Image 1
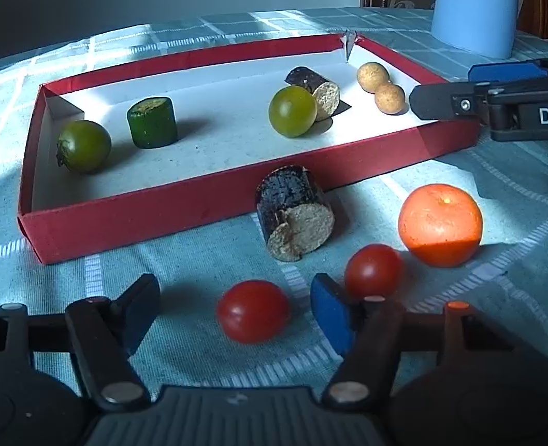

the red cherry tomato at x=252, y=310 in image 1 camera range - 14.4 cm
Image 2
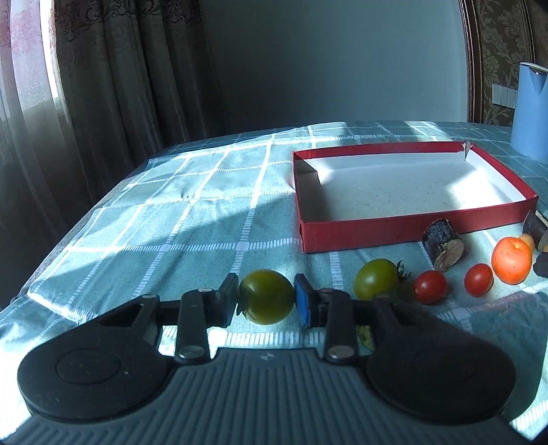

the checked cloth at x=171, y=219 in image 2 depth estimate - 32.3 cm
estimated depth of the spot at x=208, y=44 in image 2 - 109.5 cm
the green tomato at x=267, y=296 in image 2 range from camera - 13.5 cm
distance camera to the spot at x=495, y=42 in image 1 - 49.2 cm
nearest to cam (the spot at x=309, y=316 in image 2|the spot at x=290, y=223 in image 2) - the spot at x=309, y=316 in image 2
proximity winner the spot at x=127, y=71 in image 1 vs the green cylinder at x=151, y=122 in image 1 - the green cylinder at x=151, y=122 in image 1
